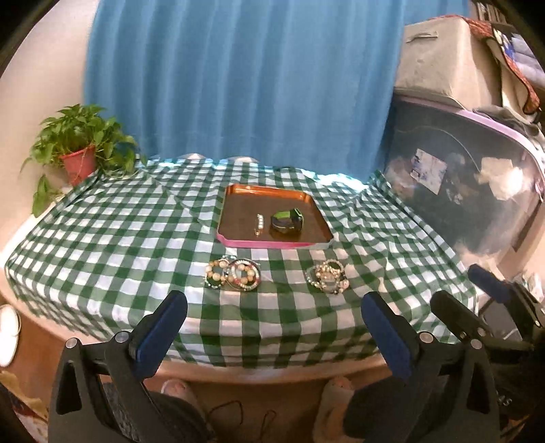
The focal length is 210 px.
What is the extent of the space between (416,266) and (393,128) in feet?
1.98

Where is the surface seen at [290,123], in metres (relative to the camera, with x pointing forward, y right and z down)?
(0.663, 0.058, -0.372)

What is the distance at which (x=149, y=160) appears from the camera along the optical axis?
68.5 centimetres

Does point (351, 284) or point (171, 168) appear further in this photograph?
point (171, 168)

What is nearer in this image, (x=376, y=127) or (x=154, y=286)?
(x=154, y=286)

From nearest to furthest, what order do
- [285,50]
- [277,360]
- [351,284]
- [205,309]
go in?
[205,309] → [277,360] → [351,284] → [285,50]

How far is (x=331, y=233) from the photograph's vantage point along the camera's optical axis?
18.27 inches

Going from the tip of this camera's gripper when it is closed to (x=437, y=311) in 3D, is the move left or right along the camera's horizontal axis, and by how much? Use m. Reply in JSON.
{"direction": "right", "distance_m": 0.114}

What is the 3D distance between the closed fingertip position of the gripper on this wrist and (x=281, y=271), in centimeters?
24.6

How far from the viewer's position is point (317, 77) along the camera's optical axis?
0.56m

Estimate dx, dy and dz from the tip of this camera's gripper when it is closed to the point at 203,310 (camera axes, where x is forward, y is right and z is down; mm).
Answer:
(151, -102, 83)

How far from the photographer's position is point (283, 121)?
65.1 cm

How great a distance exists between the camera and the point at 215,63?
1.737ft

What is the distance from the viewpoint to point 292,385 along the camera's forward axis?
1.992ft

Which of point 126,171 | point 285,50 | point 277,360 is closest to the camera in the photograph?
point 277,360

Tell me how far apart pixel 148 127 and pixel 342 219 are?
745 mm

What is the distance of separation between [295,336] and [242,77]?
30.34 inches

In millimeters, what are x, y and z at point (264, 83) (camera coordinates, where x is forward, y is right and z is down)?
(606, -31, -514)

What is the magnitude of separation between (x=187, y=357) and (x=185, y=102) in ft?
2.56

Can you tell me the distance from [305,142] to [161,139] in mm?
533

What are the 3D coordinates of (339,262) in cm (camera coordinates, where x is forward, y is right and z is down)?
(40.9, 13.4, 6.4)

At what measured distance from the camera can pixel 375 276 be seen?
376 millimetres

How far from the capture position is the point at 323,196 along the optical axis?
65.7 centimetres

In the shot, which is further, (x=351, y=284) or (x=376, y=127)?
(x=376, y=127)

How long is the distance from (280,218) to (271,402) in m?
0.62

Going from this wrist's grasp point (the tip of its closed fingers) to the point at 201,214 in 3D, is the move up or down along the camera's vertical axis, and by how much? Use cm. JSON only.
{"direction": "up", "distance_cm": 7.2}

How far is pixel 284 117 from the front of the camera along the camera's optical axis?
64.5 cm
